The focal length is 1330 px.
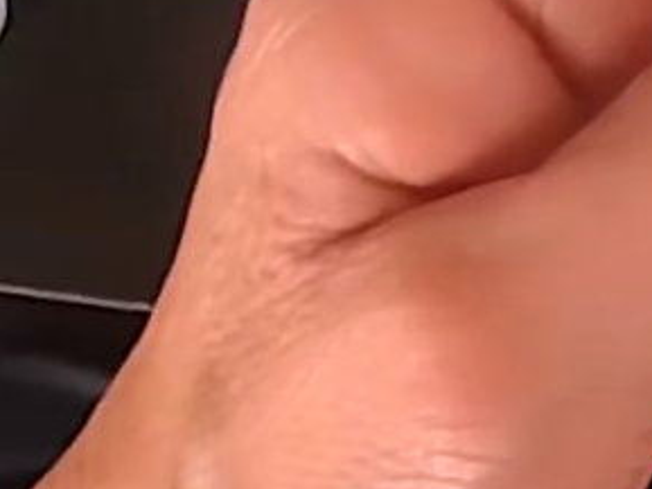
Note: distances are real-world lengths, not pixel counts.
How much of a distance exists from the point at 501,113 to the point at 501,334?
0.021 m

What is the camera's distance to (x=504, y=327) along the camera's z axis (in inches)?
3.92

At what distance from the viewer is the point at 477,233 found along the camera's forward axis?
0.103 metres

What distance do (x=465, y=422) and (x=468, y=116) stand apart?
2.6 cm

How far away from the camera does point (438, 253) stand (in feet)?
0.338

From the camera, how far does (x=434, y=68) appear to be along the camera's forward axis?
0.111 metres

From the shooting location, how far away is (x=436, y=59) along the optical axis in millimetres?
111

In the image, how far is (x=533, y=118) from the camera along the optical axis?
113 mm

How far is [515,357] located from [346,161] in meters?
0.023

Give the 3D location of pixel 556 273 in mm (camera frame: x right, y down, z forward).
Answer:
(17, 2, 100)

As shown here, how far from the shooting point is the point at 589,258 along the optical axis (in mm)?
99

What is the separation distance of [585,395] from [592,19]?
1.29 inches

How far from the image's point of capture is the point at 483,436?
0.101 m

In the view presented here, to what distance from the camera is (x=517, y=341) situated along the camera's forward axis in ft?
0.326

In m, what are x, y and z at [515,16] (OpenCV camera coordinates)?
(0.015, -0.018, 0.111)

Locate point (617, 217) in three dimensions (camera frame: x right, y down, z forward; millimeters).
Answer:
(21, -2, 100)
